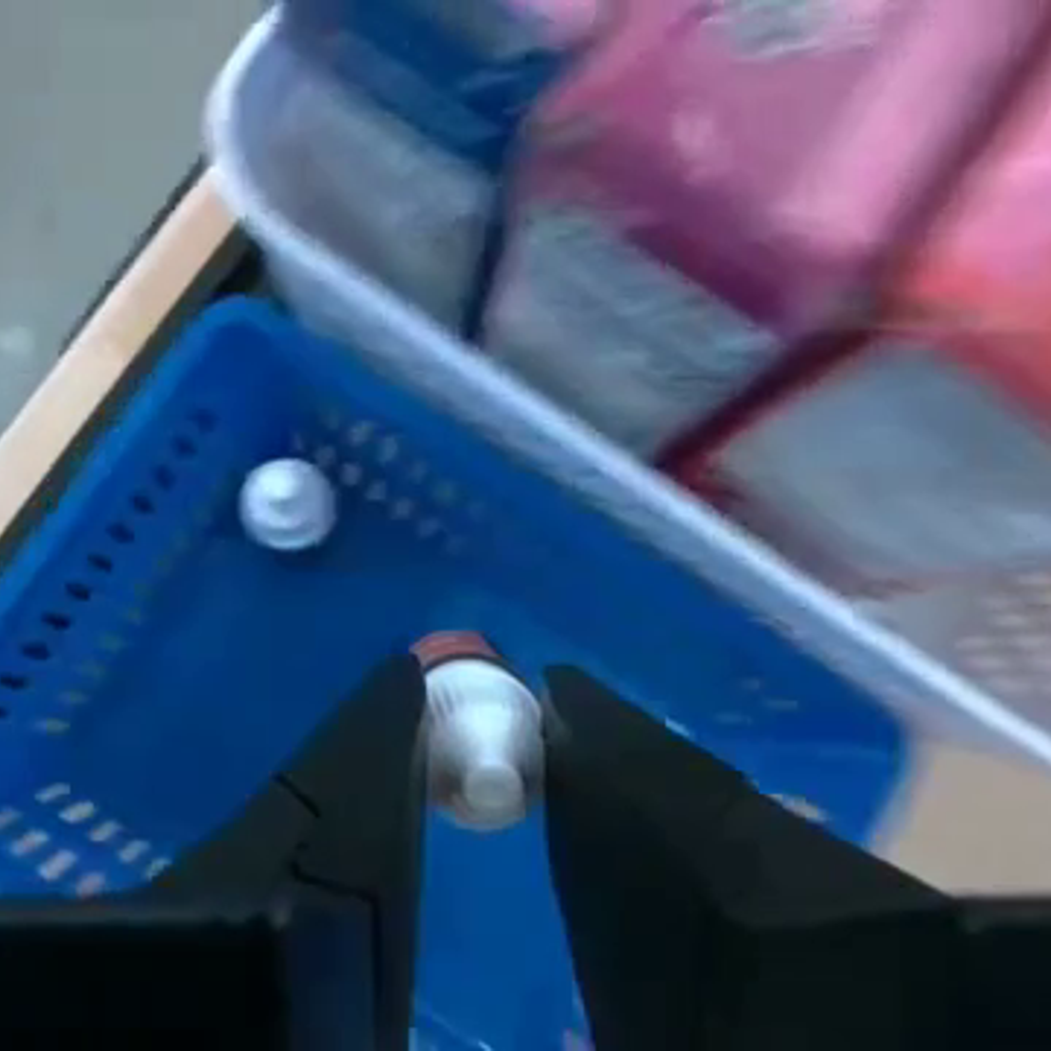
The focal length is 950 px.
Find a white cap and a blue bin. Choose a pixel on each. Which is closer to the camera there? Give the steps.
White cap: at (284, 506), depth ~ 18.2 cm
Blue bin: at (162, 646), depth ~ 21.1 cm
Depths: 18.2 < 21.1
Answer: white cap
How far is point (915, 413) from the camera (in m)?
0.119
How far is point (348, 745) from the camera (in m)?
0.081
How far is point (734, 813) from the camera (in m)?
0.069
